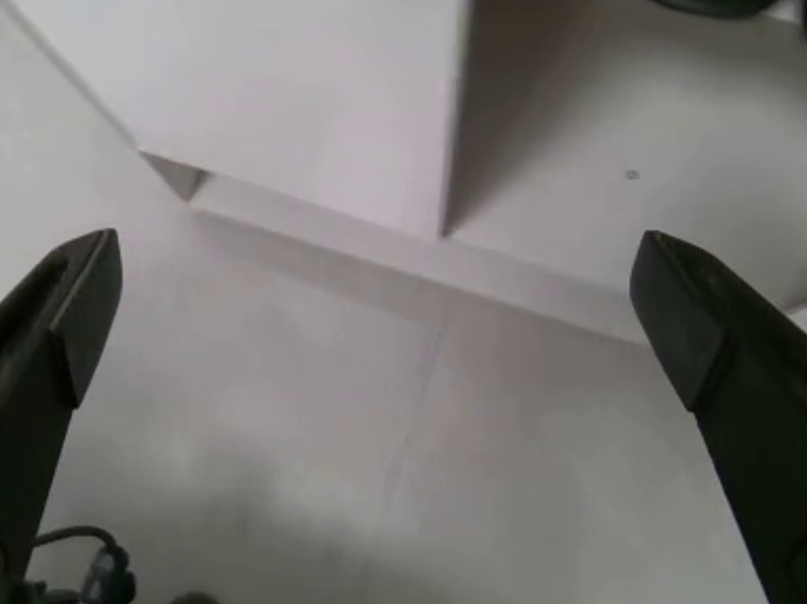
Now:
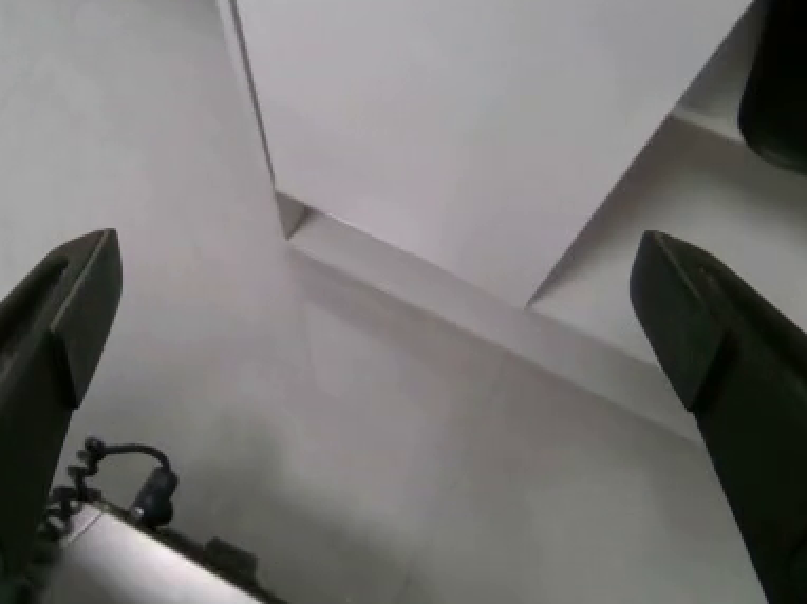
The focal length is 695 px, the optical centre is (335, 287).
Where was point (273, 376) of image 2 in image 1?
[198, 357]
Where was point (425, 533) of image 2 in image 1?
[385, 504]
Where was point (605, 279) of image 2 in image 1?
[537, 190]
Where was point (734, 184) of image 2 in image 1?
[679, 48]
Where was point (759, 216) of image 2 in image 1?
[714, 82]
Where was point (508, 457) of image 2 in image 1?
[467, 406]
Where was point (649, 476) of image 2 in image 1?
[630, 403]
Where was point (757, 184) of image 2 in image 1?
[708, 43]
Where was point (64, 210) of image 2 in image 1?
out of view
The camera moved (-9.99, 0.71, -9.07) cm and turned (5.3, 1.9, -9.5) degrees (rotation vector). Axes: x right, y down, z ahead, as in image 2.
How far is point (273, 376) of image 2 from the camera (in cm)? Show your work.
In image 1: (198, 357)
Lens distortion: small
Without the rotation = (198, 357) rotated by (-5.3, -1.9, 9.5) degrees = (157, 397)
Parallax in x = 157 - 273 = -116 px
Pixels from centre = 157 - 335 = -178 px
Depth = (focal length * move right - pixels from centre * move ahead) / parallax = (695 * (-9.99) - (-178) * (-9.07)) / (-116) = (-6943.05 - 1614.46) / (-116) = -8557.51 / (-116) = 73.8 cm
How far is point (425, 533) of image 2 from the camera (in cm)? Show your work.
In image 1: (385, 504)
Lens distortion: small
Without the rotation = (385, 504) rotated by (-5.3, -1.9, 9.5) degrees = (320, 580)
Parallax in x = 320 - 425 = -105 px
Pixels from centre = 320 - 335 = -15 px
Depth = (focal length * move right - pixels from centre * move ahead) / parallax = (695 * (-9.99) - (-15) * (-9.07)) / (-105) = (-6943.05 - 136.05) / (-105) = -7079.1 / (-105) = 67.4 cm
